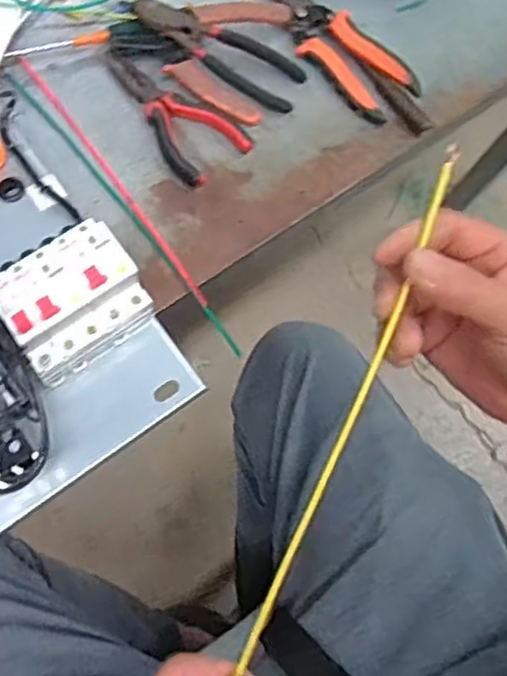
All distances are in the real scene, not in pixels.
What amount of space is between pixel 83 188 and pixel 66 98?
0.09 m

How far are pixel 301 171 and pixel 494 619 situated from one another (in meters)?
0.37

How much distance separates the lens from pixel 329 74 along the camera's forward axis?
57.0 centimetres

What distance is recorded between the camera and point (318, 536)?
57.9 centimetres

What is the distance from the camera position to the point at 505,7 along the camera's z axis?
0.63m

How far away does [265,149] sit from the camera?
1.807 feet

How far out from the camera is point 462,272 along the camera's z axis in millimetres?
350

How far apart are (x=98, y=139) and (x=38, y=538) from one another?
1.974ft

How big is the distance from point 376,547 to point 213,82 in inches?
16.00

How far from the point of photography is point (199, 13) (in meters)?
0.56

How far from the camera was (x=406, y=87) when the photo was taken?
1.865ft

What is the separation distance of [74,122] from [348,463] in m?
0.38

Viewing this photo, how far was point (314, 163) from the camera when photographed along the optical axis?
0.56m

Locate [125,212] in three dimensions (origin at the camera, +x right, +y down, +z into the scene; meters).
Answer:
(-0.103, -0.102, 0.514)

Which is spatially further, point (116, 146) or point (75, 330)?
point (116, 146)

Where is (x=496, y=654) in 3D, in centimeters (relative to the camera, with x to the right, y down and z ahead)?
(16.7, 22.1, 52.8)

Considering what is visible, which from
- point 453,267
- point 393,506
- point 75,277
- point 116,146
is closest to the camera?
point 453,267

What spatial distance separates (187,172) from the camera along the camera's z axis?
524mm

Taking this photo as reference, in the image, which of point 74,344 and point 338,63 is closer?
point 74,344

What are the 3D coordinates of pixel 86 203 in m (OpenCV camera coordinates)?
(-0.136, -0.110, 0.518)

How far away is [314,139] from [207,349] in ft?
2.05

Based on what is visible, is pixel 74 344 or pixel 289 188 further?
pixel 289 188

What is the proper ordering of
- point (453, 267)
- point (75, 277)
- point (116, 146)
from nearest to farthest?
point (453, 267), point (75, 277), point (116, 146)
